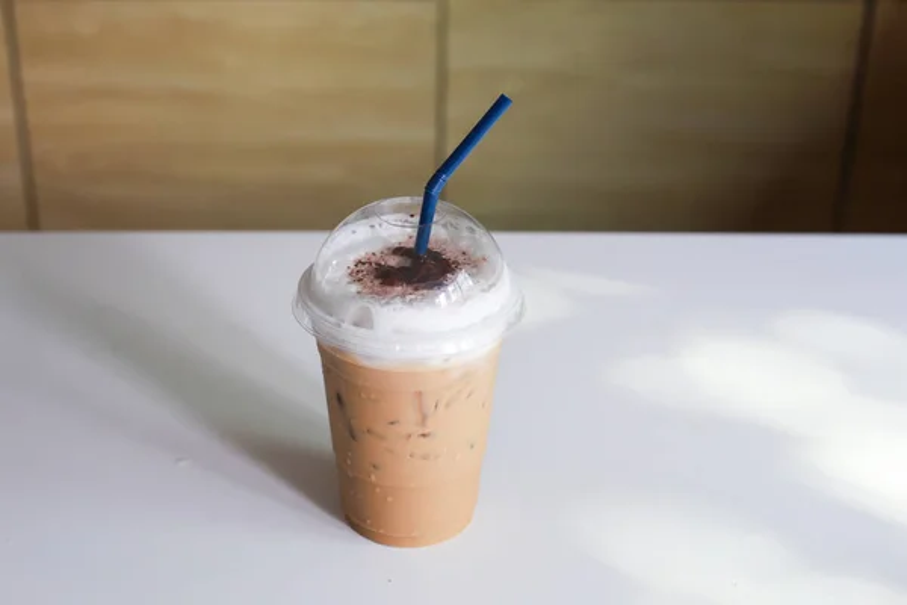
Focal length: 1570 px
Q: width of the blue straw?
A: 0.006 meters.
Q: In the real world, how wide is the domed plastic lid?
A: 0.096 meters.
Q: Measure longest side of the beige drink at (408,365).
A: 0.154 meters.
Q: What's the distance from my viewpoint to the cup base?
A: 0.731 meters.
